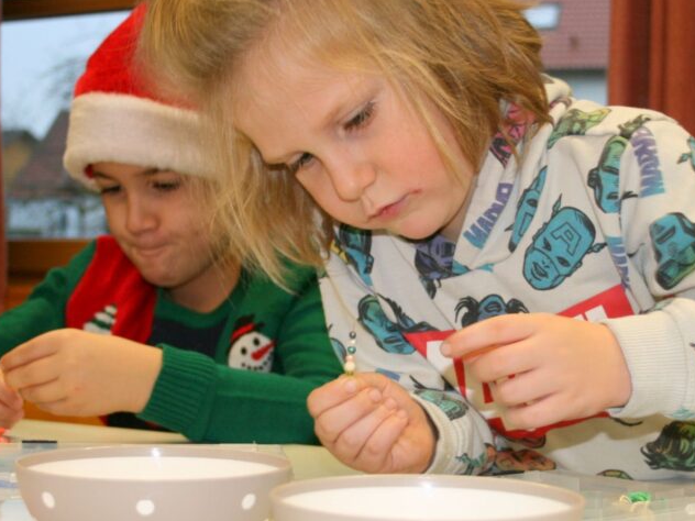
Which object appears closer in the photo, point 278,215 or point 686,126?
point 278,215

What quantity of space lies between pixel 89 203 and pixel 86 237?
10 cm

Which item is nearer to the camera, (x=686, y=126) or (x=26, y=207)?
(x=686, y=126)

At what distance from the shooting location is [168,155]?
5.09 ft

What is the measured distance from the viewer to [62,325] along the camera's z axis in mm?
1805

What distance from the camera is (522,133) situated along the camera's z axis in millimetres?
1118

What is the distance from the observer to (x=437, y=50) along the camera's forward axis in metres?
1.06

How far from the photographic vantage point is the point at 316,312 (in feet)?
5.06

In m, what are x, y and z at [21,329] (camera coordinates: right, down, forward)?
(-0.48, 0.10, 1.71)

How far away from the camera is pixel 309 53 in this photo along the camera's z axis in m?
1.01

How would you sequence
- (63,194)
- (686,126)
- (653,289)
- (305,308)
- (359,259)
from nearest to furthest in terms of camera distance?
(653,289) → (359,259) → (305,308) → (686,126) → (63,194)

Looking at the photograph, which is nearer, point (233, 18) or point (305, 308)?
point (233, 18)

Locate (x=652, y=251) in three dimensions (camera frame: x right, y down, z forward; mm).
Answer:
(260, -8, 975)

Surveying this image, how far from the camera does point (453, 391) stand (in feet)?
3.88

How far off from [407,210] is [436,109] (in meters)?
0.09

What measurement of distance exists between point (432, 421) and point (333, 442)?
0.43ft

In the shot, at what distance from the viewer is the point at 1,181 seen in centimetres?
302

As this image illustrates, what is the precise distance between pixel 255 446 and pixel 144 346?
353 millimetres

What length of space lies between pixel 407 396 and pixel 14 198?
8.09 feet

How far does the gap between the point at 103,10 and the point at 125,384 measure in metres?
2.05

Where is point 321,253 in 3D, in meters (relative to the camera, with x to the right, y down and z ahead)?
(-0.03, -0.01, 1.27)

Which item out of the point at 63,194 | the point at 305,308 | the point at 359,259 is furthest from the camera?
the point at 63,194

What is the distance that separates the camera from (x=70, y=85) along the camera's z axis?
10.4ft
